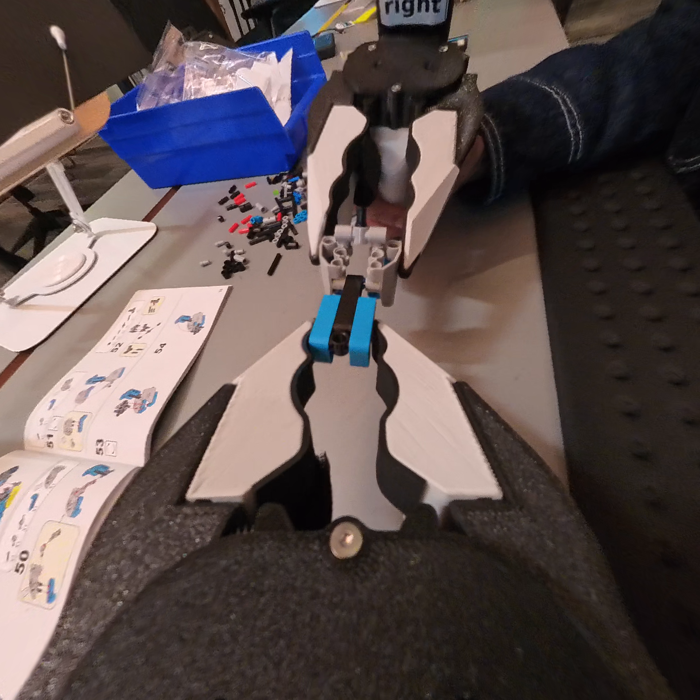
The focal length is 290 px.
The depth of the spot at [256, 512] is 6 cm.
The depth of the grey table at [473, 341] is 22 cm.
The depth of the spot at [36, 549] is 18 cm.
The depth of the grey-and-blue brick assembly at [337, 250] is 14 cm.
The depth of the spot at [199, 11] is 109 cm.
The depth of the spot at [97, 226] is 45 cm.
